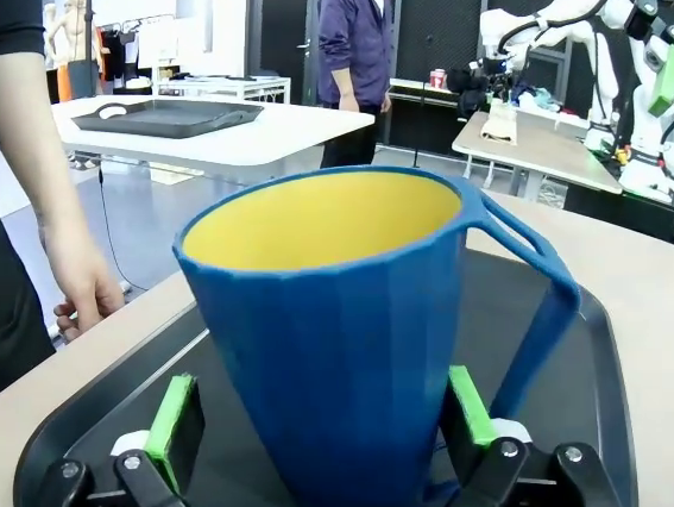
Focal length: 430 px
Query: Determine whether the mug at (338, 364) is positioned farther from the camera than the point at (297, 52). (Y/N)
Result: N.
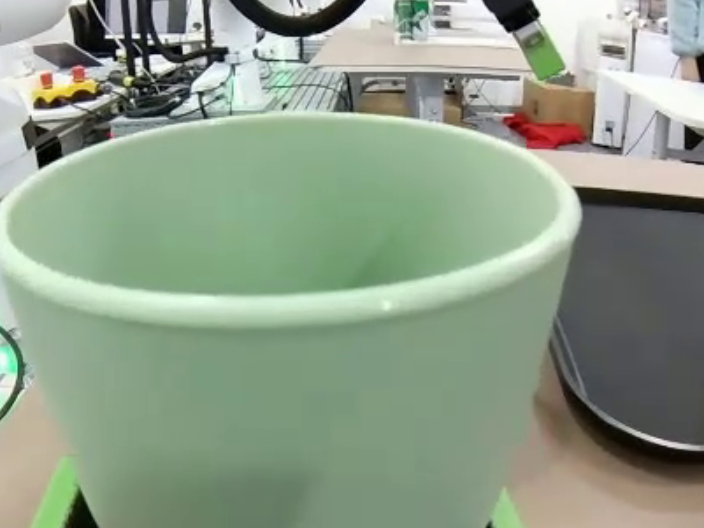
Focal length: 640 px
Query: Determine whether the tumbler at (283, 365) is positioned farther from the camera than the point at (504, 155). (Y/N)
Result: N.
